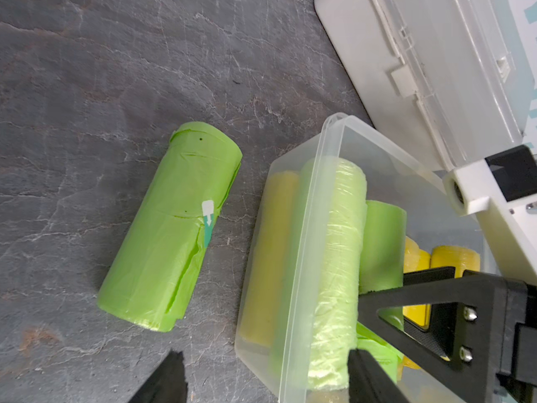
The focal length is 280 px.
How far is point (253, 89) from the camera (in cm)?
26.6
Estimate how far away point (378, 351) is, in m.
0.197
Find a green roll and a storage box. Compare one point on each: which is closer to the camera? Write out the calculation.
Green roll: at (150, 280), depth ≈ 15.8 cm
Storage box: at (421, 29), depth ≈ 27.1 cm
Comparison: 15.8 < 27.1
Closer: green roll
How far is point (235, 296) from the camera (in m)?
0.241
